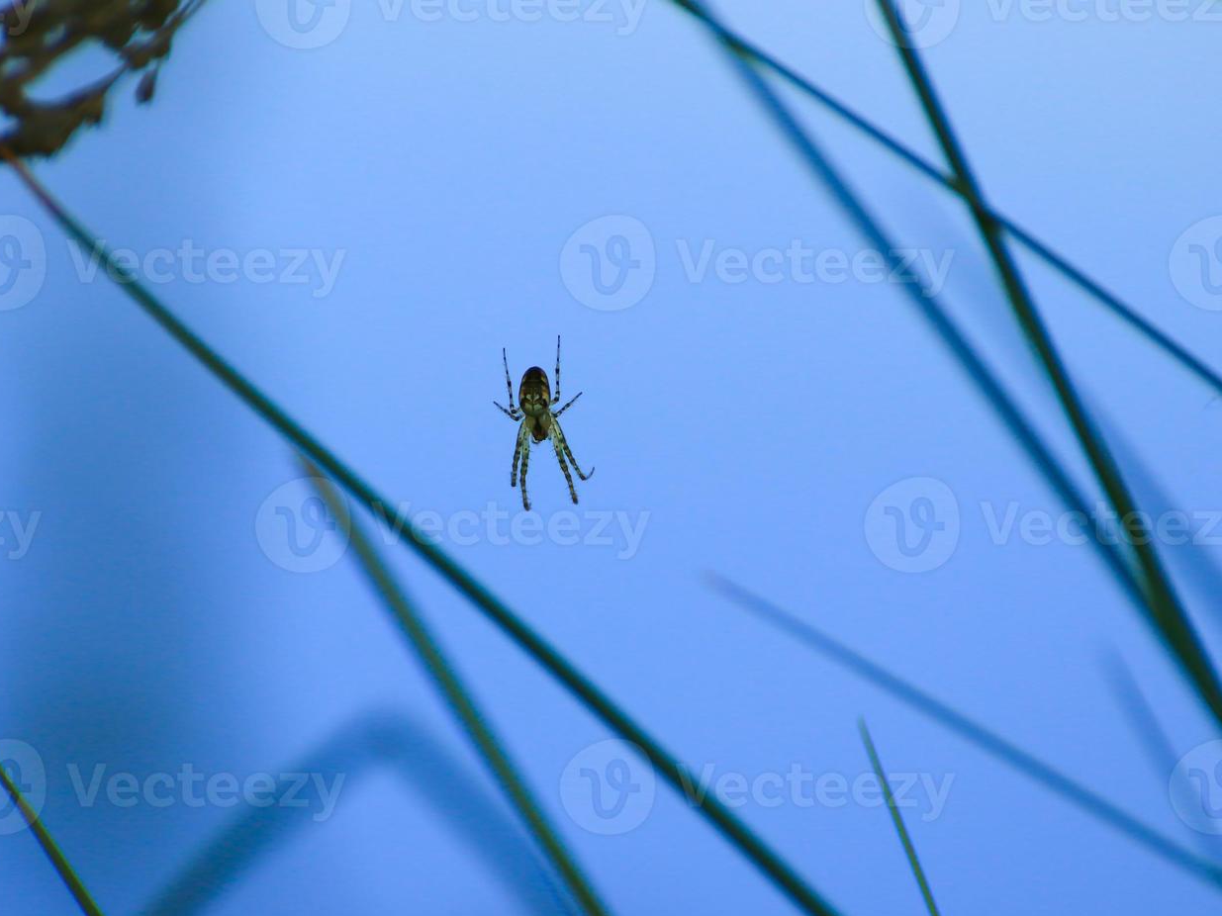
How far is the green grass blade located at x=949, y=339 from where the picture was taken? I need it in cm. 13.5 cm
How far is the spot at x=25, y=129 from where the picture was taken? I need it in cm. 16.0 cm
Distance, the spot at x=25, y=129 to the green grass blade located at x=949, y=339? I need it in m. 0.133 m
